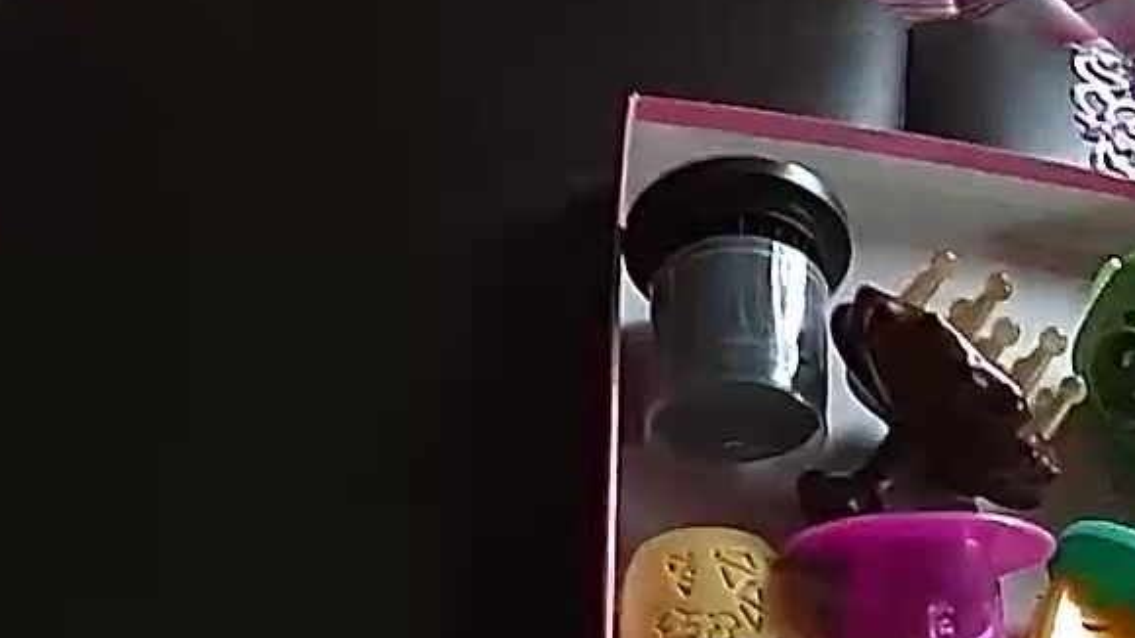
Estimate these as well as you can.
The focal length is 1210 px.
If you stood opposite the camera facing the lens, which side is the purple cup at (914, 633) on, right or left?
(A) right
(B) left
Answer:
B
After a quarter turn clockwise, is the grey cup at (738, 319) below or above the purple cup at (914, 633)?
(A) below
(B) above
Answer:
B
